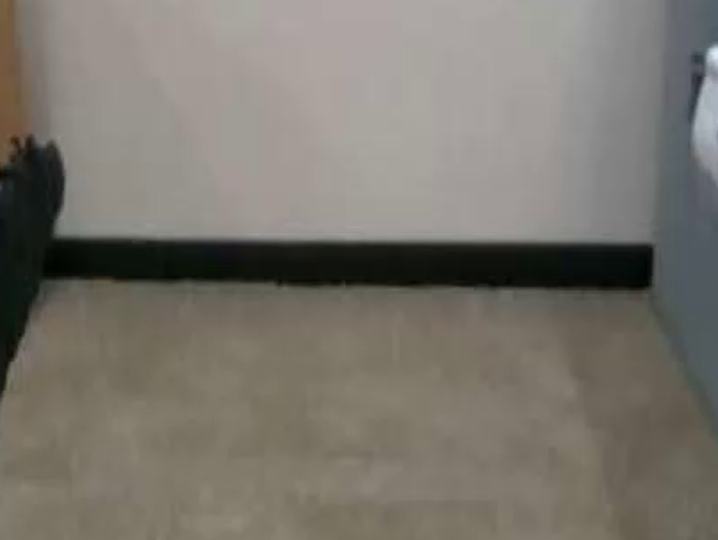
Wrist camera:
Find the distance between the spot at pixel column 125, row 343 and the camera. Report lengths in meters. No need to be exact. 1.05m
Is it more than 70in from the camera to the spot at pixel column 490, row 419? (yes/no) no
